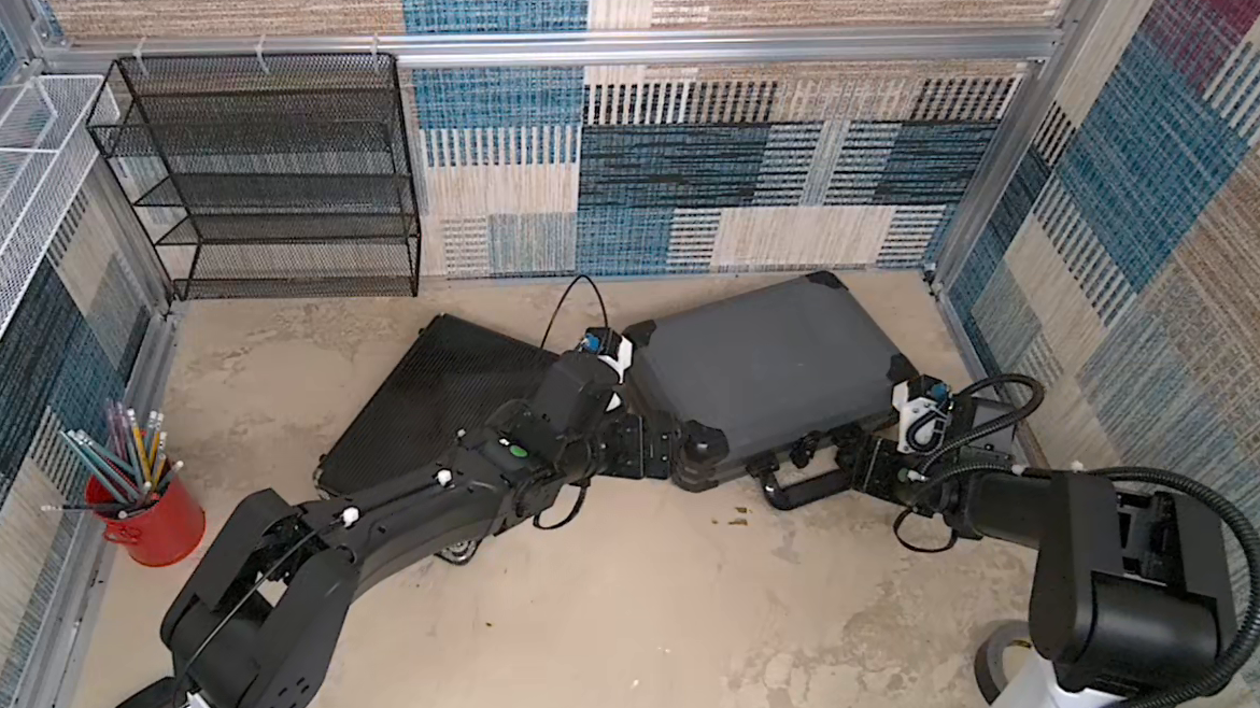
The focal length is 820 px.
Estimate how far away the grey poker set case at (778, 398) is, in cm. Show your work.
Edges: (746, 292), (810, 505)
Actual span ≈ 28.4 cm
Span in the image = √((810 − 746)² + (505 − 292)²) = 222 px
Depth = focal length × actual span / span in the image = 820 × 28.4 / 222 = 104.9 cm
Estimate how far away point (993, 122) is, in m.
1.07
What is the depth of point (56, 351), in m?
1.00
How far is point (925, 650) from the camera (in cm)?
88.3
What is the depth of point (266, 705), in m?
0.48
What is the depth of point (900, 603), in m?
0.91
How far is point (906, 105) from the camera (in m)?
1.05
